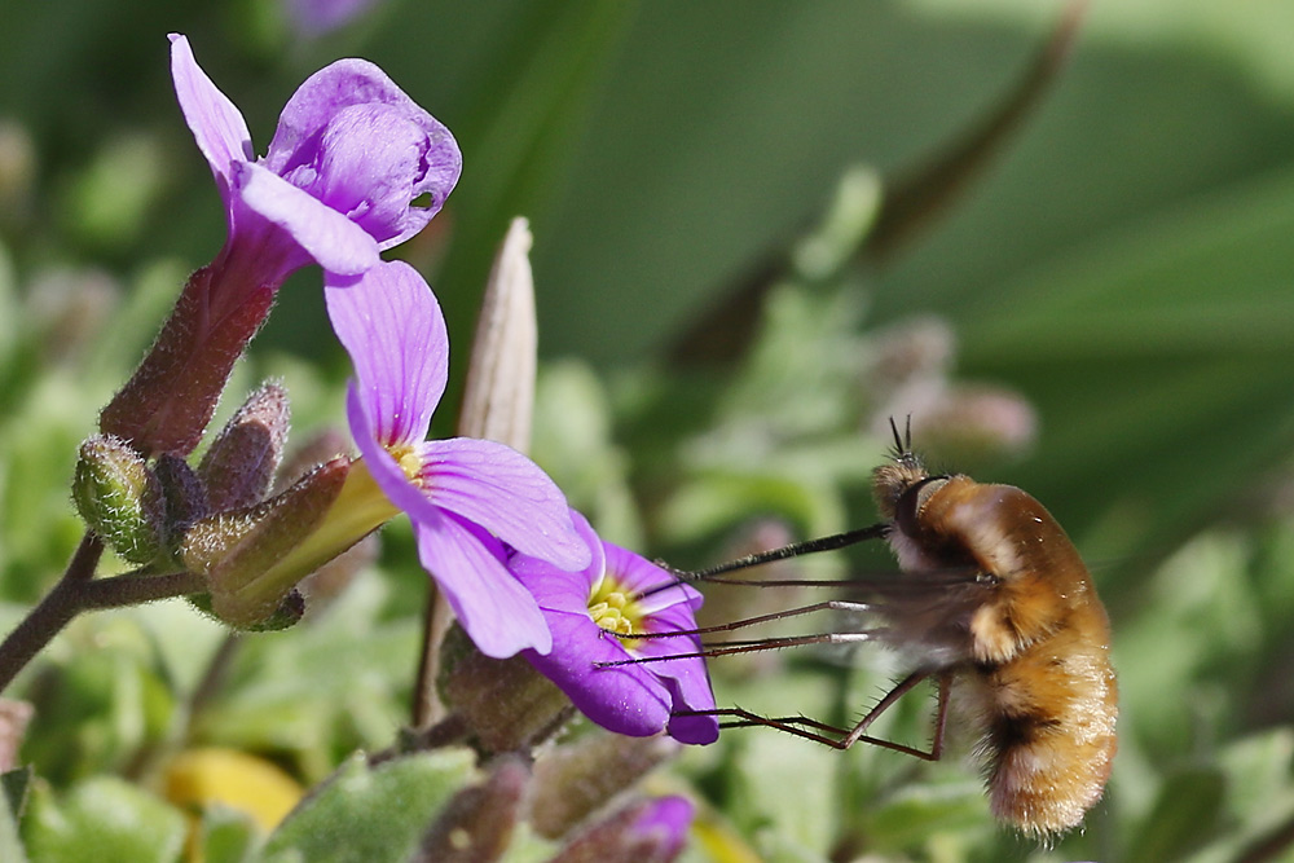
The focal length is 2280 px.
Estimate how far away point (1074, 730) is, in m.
0.06
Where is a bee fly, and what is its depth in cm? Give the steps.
Position in the image: (977, 638)
Endpoints: (876, 471), (1105, 778)
Size in pixels = √((1105 - 876)² + (778 - 471)²) = 383 px
Real size ≈ 1.1 cm
Distance = focal length × real size / size in pixels = 2280 × 1.1 / 383 = 6.5 cm
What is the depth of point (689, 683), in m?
0.06
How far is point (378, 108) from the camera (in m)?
0.06
